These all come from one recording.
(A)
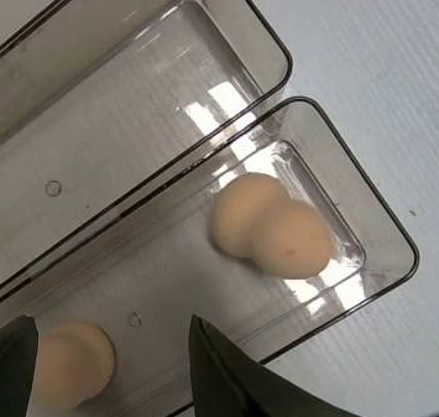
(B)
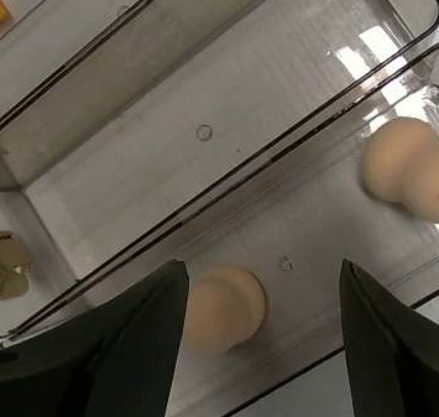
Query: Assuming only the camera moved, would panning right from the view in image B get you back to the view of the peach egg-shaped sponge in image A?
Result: yes
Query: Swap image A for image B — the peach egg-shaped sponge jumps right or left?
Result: right
